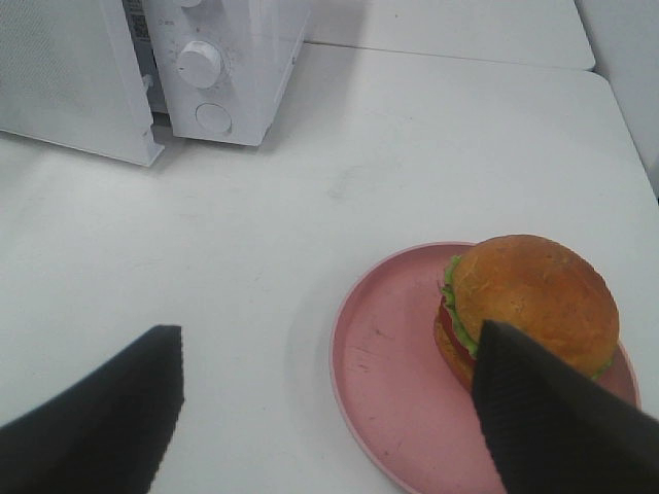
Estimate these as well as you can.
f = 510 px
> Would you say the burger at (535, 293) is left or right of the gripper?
right
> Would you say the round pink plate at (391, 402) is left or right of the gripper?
right
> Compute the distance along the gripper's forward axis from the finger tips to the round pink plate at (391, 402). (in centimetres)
20 centimetres
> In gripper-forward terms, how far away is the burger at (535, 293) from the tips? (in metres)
0.18 metres
